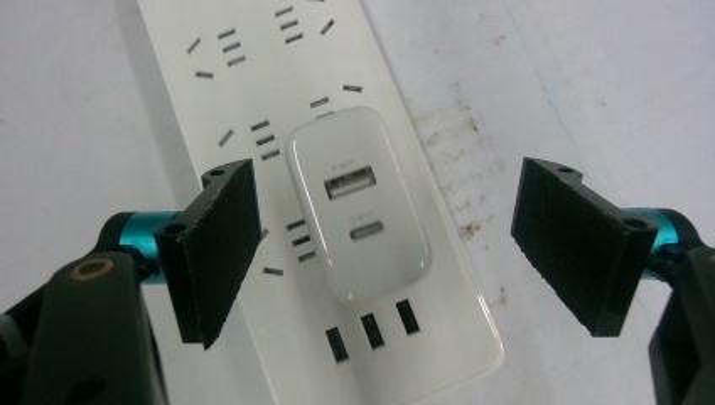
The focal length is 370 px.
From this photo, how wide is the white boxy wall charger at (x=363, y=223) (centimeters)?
3.8 centimeters

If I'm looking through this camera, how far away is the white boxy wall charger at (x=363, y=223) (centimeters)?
13.5 centimeters

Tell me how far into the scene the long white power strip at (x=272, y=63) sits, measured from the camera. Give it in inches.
5.7 inches

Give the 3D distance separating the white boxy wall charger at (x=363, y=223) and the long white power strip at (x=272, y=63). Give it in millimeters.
73 millimeters

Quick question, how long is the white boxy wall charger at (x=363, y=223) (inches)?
2.7 inches

